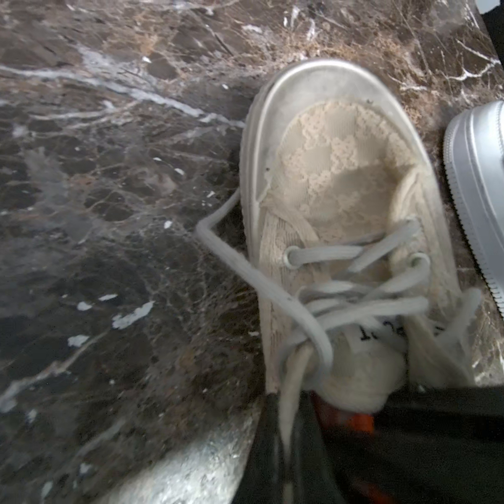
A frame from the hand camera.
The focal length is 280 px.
In the wrist cam, what up/down offset separates the end effector's pointing axis from the shoe at (x=336, y=182) in centimeters? -> Approximately 5 cm up.
How much lateral travel brings the tool tip in line with the shoe at (x=336, y=182) in centimeters? -> 3 cm to the right, more or less.
Teleop check — nudging the hand 10 cm forward, would it still be short of the shoe at (x=336, y=182)? (Y/N) -> N
